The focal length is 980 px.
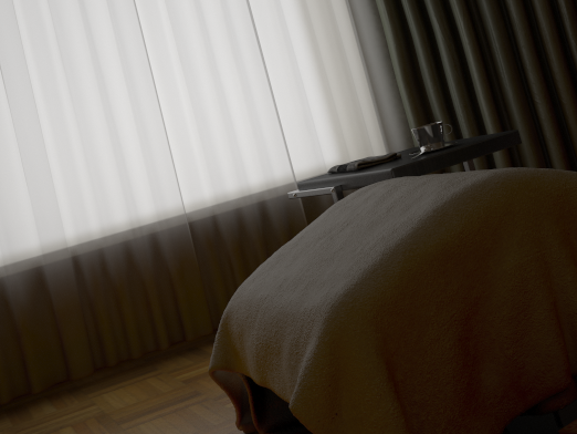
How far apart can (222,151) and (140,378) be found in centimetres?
88

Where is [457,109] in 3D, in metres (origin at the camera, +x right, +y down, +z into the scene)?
(0.66, -0.42, 3.84)

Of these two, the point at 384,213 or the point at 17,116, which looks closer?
the point at 384,213

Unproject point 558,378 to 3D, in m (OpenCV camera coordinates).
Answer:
(0.52, 0.30, 1.99)

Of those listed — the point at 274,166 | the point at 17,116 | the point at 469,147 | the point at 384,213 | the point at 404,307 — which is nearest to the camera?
the point at 404,307

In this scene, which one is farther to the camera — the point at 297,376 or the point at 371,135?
the point at 371,135

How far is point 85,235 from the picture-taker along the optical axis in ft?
11.6

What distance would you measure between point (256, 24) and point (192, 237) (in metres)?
0.87

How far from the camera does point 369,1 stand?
3979 millimetres

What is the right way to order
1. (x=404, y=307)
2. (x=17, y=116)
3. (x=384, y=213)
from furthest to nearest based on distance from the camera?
(x=17, y=116)
(x=384, y=213)
(x=404, y=307)

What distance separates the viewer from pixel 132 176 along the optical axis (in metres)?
3.61

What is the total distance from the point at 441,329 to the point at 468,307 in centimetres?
7

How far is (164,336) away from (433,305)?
6.03 ft

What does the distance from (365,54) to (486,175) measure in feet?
6.44

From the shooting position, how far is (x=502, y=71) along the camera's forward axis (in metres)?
3.74

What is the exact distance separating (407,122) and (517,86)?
0.50m

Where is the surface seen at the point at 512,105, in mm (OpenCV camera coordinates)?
(852, -422, 3744)

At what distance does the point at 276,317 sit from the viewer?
211 cm

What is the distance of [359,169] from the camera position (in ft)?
9.86

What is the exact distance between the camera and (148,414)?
9.71 ft

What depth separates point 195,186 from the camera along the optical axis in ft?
12.1

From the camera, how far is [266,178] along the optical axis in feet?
12.4

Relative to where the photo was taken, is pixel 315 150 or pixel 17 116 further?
pixel 315 150
